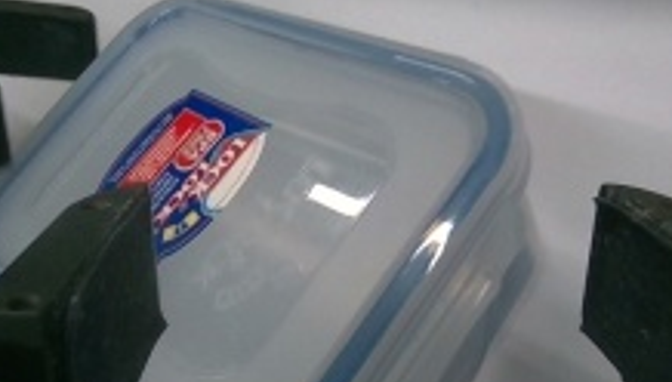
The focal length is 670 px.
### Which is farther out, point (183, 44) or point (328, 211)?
point (183, 44)

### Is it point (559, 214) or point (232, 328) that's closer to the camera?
point (232, 328)

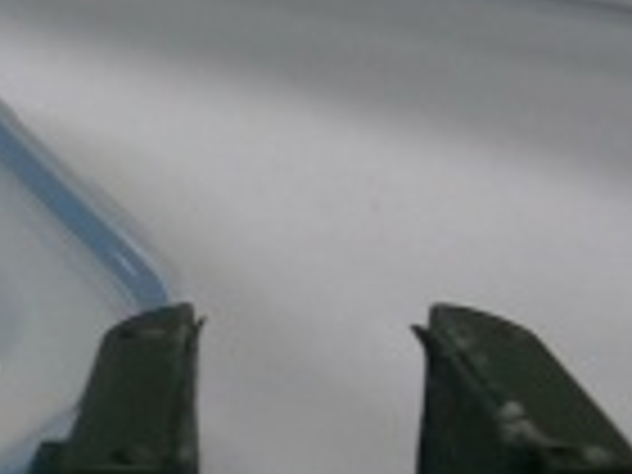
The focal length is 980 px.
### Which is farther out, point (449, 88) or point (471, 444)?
point (449, 88)

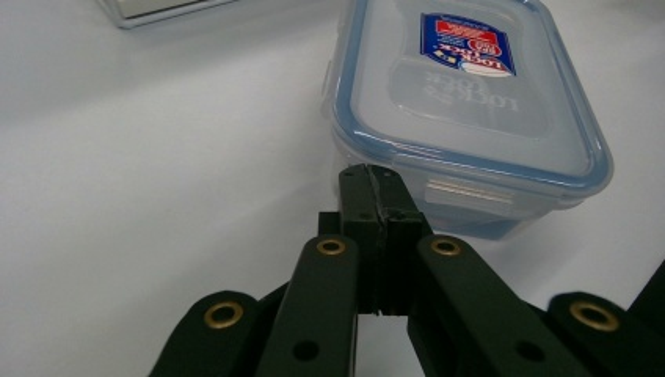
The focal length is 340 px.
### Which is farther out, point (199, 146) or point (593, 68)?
point (593, 68)

